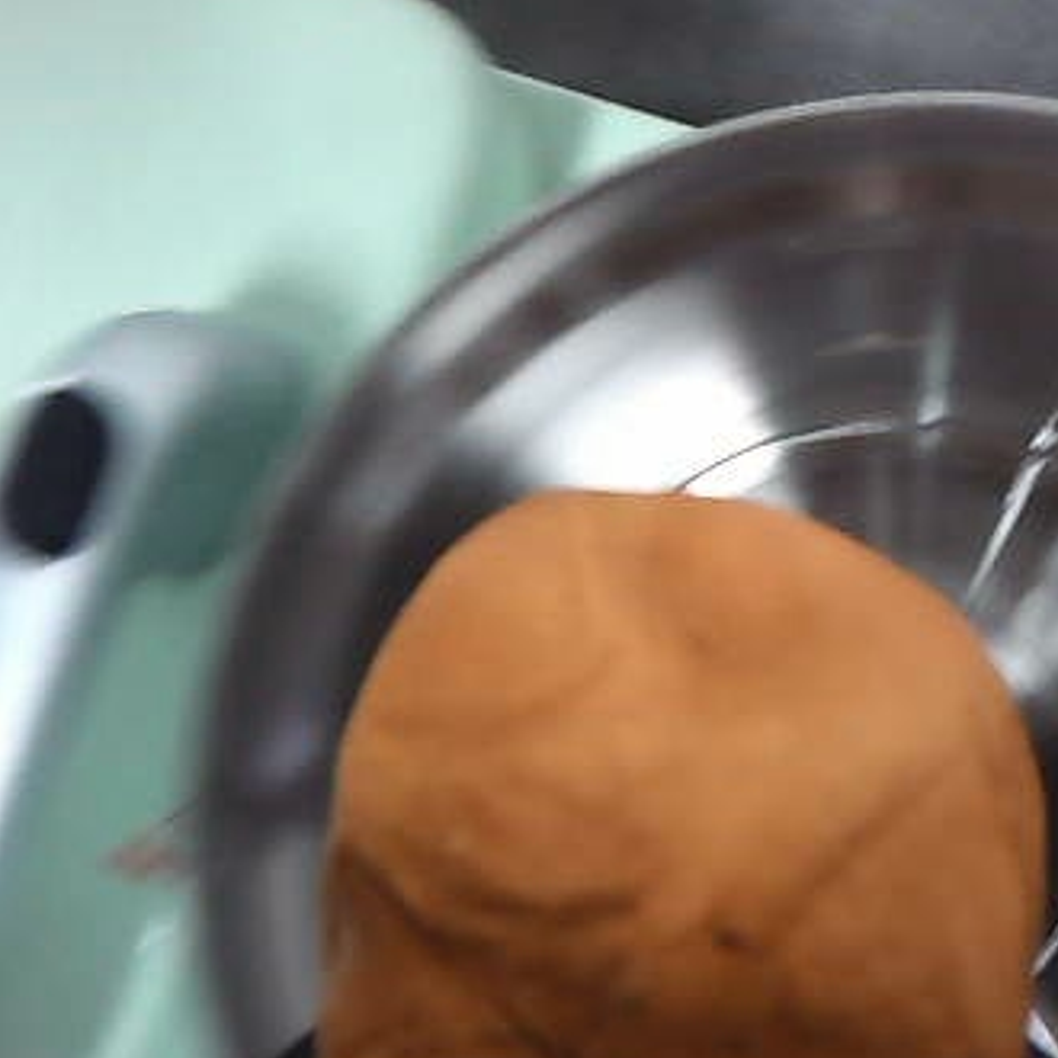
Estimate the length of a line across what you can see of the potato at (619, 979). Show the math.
Actual span ≈ 4.2 cm
Edge pixels: (326, 969), (1031, 995)
Apparent span = √((1031 − 326)² + (995 − 969)²) = 705 px
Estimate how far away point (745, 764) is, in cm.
8.0
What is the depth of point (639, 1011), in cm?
7.8
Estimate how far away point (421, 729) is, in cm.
8.4
